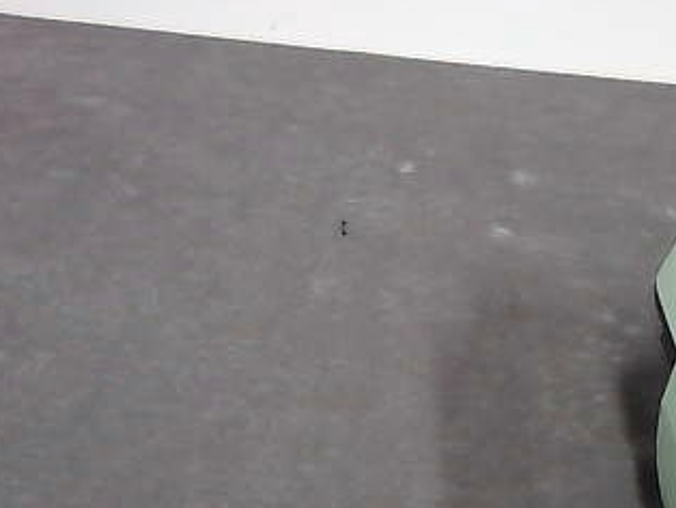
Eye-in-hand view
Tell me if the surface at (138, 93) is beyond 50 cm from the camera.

yes

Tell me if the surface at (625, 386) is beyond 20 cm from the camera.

yes

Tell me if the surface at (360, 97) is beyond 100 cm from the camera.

no

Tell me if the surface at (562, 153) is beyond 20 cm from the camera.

yes

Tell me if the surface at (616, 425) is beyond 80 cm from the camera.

no

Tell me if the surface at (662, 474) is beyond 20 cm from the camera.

yes

